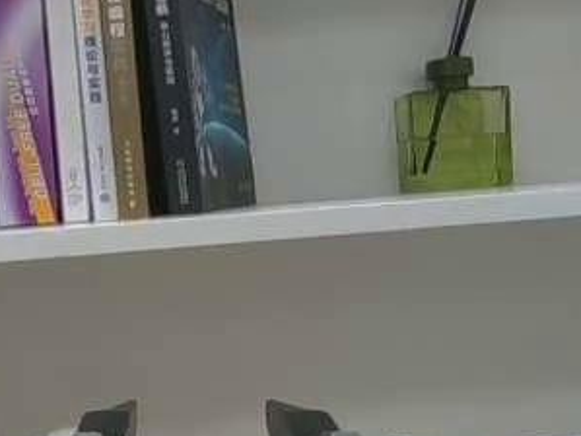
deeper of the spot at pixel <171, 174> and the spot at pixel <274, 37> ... spot at pixel <274, 37>
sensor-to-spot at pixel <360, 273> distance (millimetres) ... 745
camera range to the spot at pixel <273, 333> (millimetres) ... 730
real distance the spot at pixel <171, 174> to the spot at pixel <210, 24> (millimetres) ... 176
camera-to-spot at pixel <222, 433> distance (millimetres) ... 723
